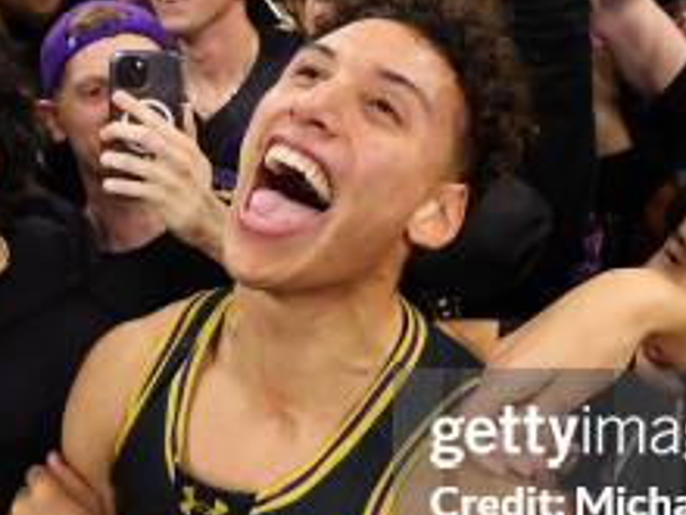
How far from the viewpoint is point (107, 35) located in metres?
2.42

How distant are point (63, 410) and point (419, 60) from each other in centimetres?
74

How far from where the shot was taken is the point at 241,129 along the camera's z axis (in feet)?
9.06

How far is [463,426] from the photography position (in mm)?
1303

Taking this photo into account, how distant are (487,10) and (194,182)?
53 cm

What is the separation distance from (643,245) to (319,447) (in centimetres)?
146

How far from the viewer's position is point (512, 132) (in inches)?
65.0

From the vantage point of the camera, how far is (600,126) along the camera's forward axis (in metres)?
2.68

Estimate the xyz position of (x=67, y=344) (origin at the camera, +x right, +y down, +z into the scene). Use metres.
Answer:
(-0.44, 0.14, 1.66)

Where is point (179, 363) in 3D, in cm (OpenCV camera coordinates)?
(-23, 15, 150)

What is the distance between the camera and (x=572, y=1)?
197 cm

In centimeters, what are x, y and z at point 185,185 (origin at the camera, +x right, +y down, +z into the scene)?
(-25, -11, 171)

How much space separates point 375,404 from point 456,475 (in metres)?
0.17

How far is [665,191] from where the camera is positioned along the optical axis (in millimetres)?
2612

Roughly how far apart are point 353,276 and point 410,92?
0.28 m

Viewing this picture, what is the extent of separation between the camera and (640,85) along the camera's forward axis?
2.60 metres

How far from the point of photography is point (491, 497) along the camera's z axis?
1254 mm

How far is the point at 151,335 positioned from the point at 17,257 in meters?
0.32
